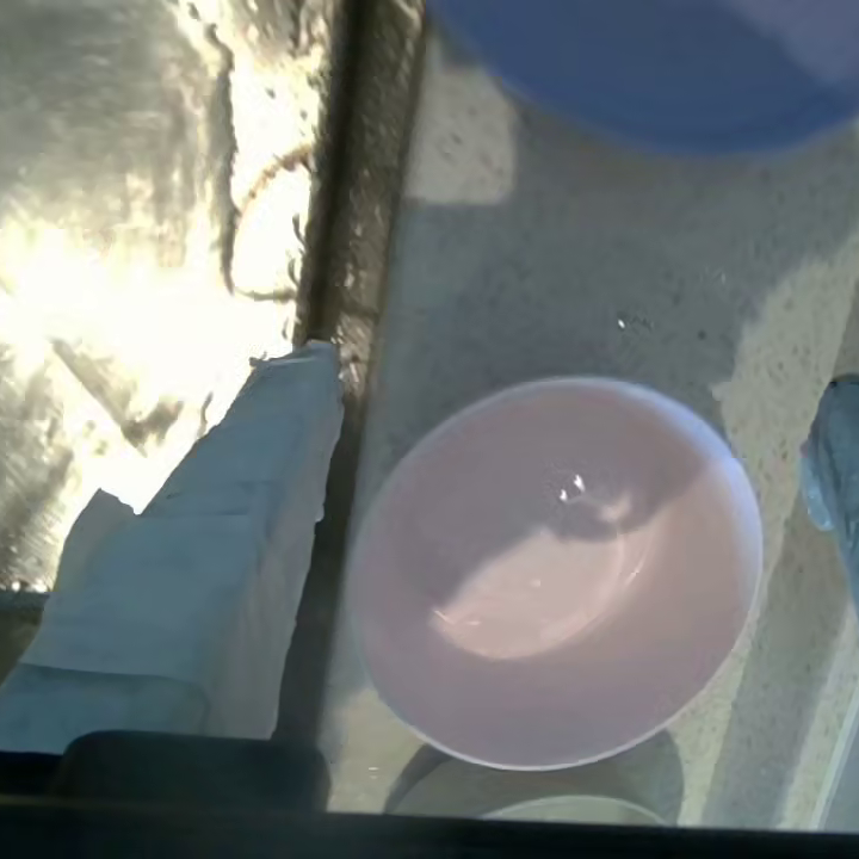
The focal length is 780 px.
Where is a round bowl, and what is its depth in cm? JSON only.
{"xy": [557, 574], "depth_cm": 26.9}
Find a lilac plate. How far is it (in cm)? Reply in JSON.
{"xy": [694, 60], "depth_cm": 21.4}
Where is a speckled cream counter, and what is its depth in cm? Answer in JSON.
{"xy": [598, 276], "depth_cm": 24.5}
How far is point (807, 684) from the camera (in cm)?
27.3
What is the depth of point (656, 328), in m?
0.252
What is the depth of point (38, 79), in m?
0.386
